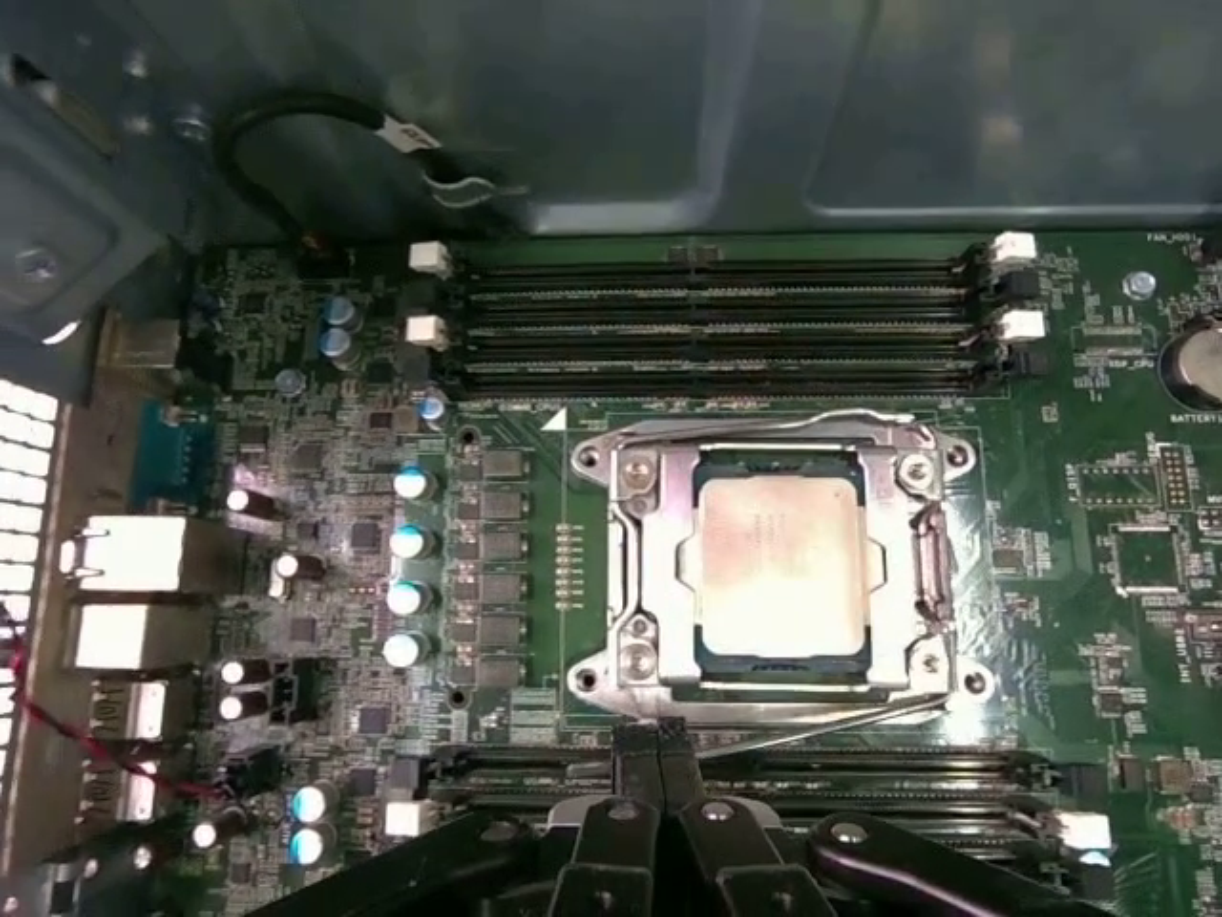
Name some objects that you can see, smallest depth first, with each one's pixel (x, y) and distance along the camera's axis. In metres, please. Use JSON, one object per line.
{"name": "red wire", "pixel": [96, 747], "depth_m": 0.150}
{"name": "silver cylindrical capacitor", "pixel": [209, 833], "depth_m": 0.173}
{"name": "silver cylindrical capacitor", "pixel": [316, 845], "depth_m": 0.174}
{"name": "silver cylindrical capacitor", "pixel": [316, 803], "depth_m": 0.176}
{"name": "silver cylindrical capacitor", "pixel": [235, 707], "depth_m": 0.177}
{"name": "silver cylindrical capacitor", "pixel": [231, 671], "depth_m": 0.180}
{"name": "silver cylindrical capacitor", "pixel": [401, 650], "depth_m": 0.182}
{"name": "metal CPU socket bracket", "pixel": [772, 570], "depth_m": 0.182}
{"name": "black cable", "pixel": [438, 167], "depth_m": 0.183}
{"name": "silver cylindrical capacitor", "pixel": [289, 564], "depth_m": 0.184}
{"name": "silver cylindrical capacitor", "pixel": [405, 598], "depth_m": 0.185}
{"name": "silver cylindrical capacitor", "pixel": [409, 541], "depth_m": 0.187}
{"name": "silver cylindrical capacitor", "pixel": [243, 501], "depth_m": 0.188}
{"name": "silver cylindrical capacitor", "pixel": [409, 484], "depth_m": 0.190}
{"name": "green motherboard", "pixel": [463, 545], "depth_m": 0.193}
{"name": "silver cylindrical capacitor", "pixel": [432, 407], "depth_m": 0.193}
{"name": "black memory slot", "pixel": [829, 379], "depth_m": 0.196}
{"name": "silver cylindrical capacitor", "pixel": [338, 346], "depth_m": 0.198}
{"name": "black memory slot", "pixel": [692, 346], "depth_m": 0.198}
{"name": "silver cylindrical capacitor", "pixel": [338, 312], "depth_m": 0.200}

